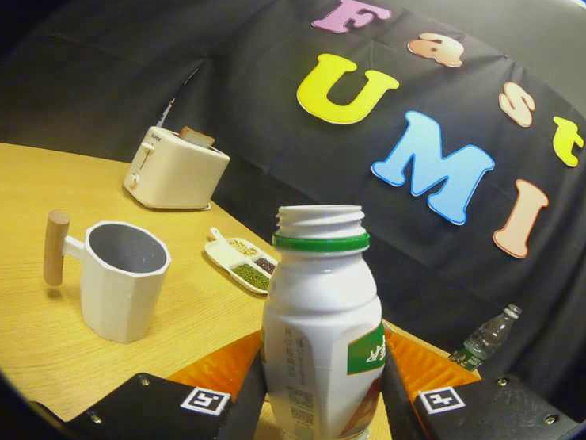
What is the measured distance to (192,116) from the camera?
0.831 m

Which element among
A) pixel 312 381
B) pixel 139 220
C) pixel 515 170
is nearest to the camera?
pixel 312 381

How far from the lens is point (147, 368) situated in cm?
16.8

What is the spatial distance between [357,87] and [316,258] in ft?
2.564

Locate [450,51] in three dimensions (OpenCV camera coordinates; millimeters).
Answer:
(511, -688, 582)

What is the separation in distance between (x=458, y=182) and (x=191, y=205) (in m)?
0.701

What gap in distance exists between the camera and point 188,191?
53.0 centimetres

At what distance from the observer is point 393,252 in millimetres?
670

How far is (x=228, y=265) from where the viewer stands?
42.7 centimetres

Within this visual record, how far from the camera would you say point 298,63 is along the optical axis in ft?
2.381

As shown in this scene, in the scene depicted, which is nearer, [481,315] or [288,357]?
[288,357]

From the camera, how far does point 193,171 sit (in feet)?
1.660

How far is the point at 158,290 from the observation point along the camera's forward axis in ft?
0.633

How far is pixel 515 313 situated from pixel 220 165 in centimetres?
66.5

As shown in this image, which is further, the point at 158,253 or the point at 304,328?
the point at 158,253

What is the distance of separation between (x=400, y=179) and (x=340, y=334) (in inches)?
26.03

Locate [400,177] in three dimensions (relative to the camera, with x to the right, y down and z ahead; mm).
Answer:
(290, -135, 659)

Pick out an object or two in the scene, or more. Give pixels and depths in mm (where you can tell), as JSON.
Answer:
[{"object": "toaster", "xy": [176, 170], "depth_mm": 462}, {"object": "desk", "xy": [12, 196]}, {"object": "white bottle", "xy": [321, 330], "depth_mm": 84}, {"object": "orange coaster", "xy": [226, 366], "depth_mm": 95}, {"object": "clear plastic bottle", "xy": [487, 338]}, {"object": "white cup", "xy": [123, 279], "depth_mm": 156}]
